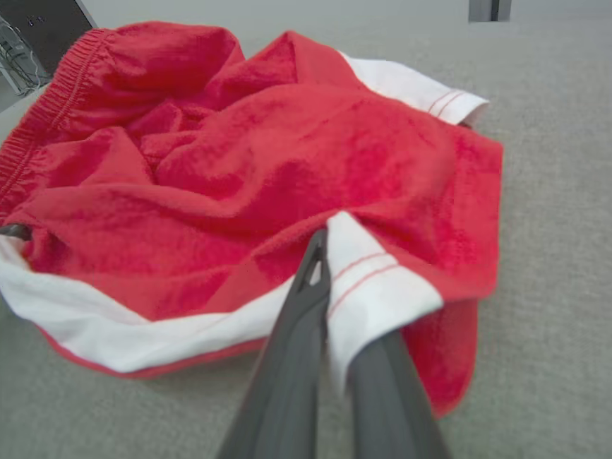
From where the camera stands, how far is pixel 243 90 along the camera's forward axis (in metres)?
0.208

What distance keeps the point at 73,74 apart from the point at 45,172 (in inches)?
2.54

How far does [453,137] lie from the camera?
14.4 centimetres

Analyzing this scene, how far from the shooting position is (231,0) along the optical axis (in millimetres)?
708

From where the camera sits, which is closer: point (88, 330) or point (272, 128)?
point (88, 330)

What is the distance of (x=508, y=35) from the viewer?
0.254 m

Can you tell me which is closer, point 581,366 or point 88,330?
point 581,366

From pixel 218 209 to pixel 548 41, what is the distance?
26.7 cm

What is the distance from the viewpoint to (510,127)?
0.570 feet

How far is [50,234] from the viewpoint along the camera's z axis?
7.09 inches

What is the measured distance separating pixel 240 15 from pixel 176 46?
602 mm

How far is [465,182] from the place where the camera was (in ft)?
0.447

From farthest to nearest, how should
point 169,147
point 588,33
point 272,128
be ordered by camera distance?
1. point 588,33
2. point 169,147
3. point 272,128

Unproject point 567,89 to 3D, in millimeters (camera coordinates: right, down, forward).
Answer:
(154, -83, 184)

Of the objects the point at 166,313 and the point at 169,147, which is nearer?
the point at 166,313

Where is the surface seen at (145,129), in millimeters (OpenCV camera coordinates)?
(-108, -67, 239)

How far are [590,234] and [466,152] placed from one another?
0.058 meters

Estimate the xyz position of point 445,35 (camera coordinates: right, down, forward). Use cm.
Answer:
(12.0, -16.8, 28.1)

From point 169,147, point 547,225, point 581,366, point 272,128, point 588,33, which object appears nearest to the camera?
point 581,366

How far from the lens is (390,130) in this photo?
0.456 feet

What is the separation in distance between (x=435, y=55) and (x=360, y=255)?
238mm

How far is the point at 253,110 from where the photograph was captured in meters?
0.165

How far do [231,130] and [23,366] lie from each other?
0.151m
